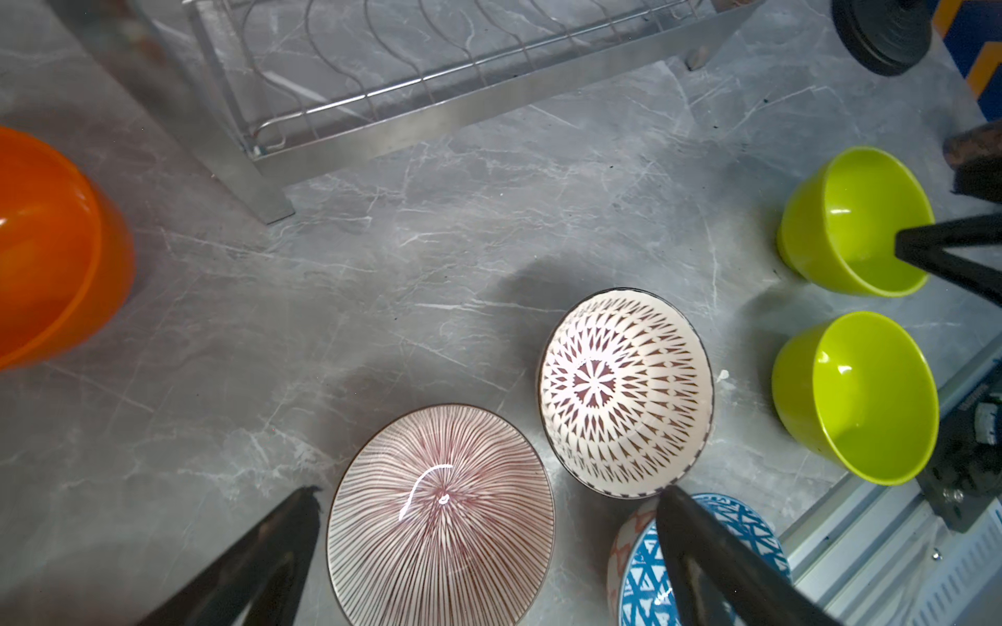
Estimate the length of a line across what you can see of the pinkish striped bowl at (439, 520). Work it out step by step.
Actual span: about 11.3 cm
Edge pixels: (329, 515), (555, 515)
Apparent span = 555 - 329 = 226 px
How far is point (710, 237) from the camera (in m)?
0.299
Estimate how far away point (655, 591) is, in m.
0.205
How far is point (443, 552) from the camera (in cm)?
20.9
